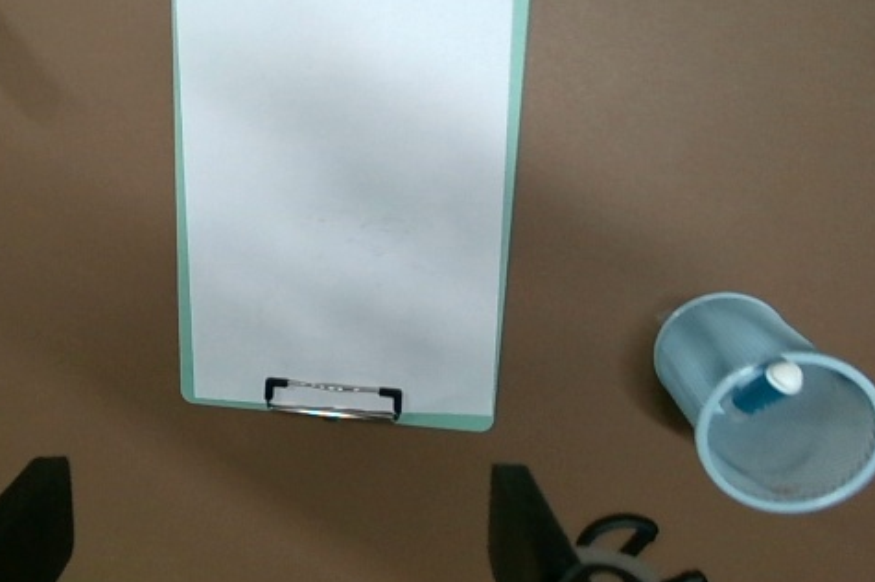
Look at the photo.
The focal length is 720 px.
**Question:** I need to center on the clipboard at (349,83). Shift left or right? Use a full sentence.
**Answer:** The clipboard at (349,83) is positioned to the gripper's right.

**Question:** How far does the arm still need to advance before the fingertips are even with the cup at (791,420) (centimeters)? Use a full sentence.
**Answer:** The axial distance from the jaws to the cup at (791,420) is 24.0cm.

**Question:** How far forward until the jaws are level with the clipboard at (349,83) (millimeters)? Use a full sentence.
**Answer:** In the gripper's forward direction, the gap from the tips to the clipboard at (349,83) measures 302mm.

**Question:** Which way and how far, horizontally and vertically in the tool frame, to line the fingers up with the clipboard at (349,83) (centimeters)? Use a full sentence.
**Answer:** The alignment correction needed for the clipboard at (349,83) in gripper coordinates is 2.3cm to the right and 11.2cm up.

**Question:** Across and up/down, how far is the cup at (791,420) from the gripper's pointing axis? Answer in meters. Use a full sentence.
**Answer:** The in-plane displacement from the gripper axis to the cup at (791,420) amounts to 0.281m to the right and 0.086m down.

